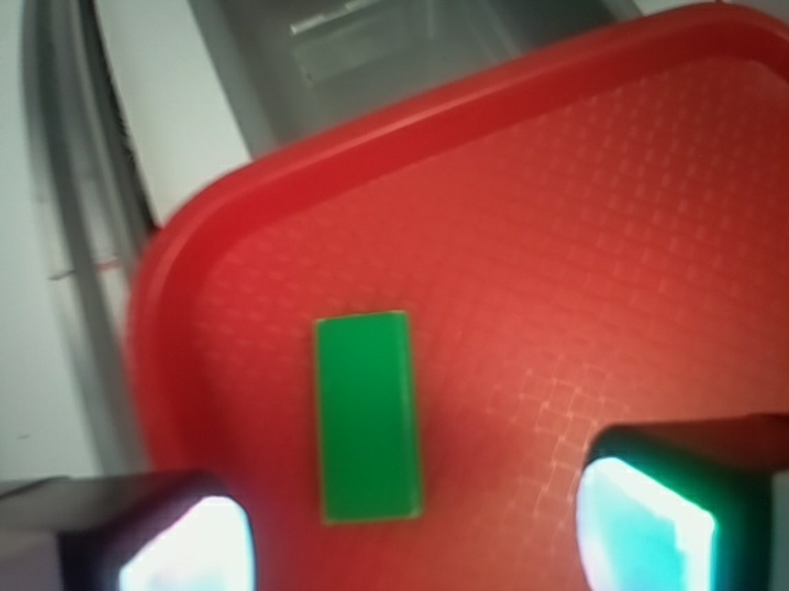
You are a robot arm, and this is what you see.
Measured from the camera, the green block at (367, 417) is 13.4 cm away.
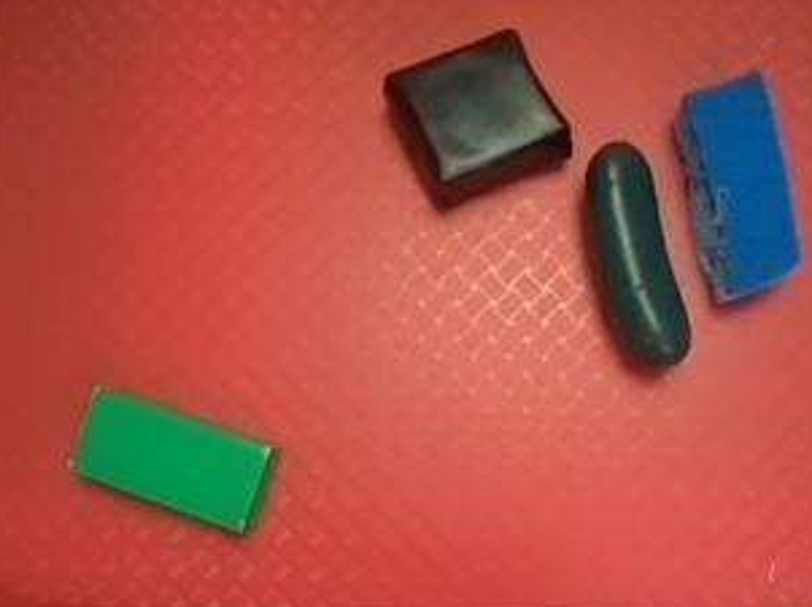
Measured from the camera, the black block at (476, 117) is 27.6 cm away.
